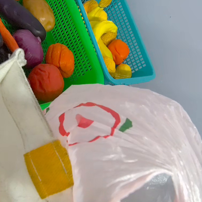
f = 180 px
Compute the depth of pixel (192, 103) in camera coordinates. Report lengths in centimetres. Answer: The camera is 65.7 cm from pixel (192, 103).
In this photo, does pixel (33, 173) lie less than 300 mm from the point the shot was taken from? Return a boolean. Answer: True
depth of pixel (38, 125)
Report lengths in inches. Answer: The depth is 5.5 in.
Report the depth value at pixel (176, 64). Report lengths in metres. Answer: Roughly 0.669 m from the viewpoint.
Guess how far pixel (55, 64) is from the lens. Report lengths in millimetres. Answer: Pixel (55, 64) sits about 392 mm away.
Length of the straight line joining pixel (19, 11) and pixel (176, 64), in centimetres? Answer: 52.4 cm or so.
